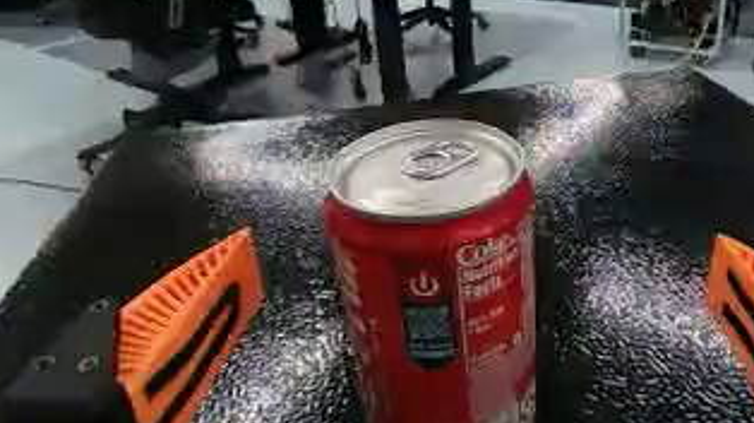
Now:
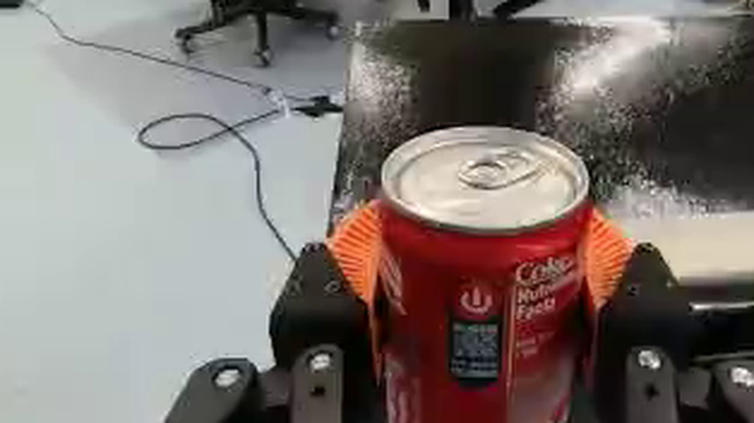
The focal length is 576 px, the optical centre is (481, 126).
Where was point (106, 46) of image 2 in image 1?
[2, 178]
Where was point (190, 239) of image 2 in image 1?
hidden
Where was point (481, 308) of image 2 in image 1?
moved
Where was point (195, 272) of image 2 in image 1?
out of view
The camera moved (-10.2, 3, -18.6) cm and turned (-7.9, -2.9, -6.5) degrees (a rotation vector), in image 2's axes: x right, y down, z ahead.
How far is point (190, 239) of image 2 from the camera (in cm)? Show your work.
Same point in image 1: hidden, so can't triangulate
Depth ~ 142.0 cm
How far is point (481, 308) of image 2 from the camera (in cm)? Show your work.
Same point in image 1: it moved, so can't triangulate
Depth ~ 14.3 cm
